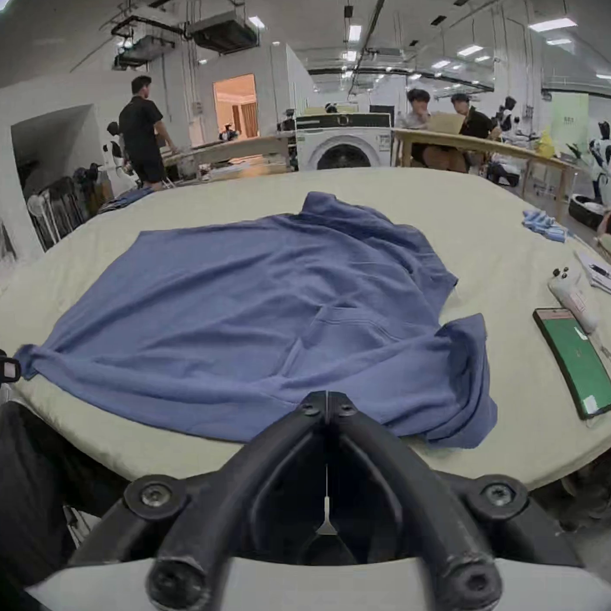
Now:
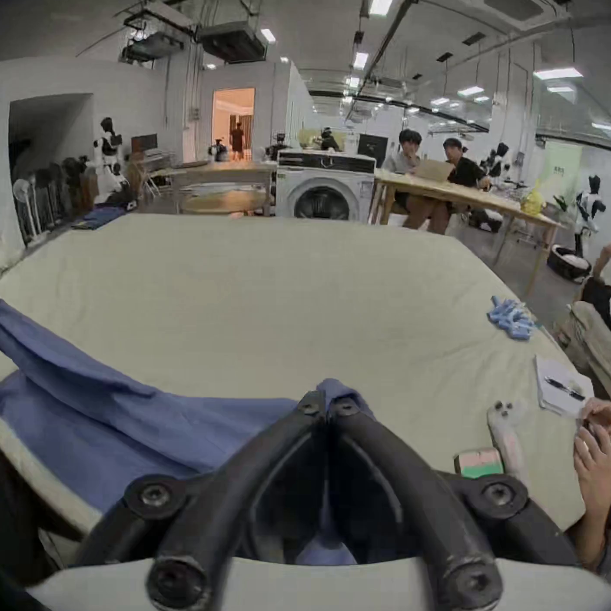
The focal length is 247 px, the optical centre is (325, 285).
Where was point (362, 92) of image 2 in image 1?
[361, 65]
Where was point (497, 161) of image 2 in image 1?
[507, 114]
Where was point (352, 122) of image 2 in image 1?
[355, 97]
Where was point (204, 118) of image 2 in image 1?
[207, 111]
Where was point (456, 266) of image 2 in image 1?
[483, 192]
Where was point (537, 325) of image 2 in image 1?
[570, 234]
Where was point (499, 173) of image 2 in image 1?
[510, 127]
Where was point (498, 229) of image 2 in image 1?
[516, 182]
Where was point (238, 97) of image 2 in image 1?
[238, 86]
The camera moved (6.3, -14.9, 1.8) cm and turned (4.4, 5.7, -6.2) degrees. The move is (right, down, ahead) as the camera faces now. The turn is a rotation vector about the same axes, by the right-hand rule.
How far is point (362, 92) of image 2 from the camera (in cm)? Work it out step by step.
Same point in image 1: (361, 65)
Lens distortion: too large to triangulate
Estimated depth ≈ 588.0 cm
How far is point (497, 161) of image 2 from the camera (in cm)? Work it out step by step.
Same point in image 1: (507, 114)
Lens distortion: too large to triangulate
Estimated depth ≈ 297.4 cm
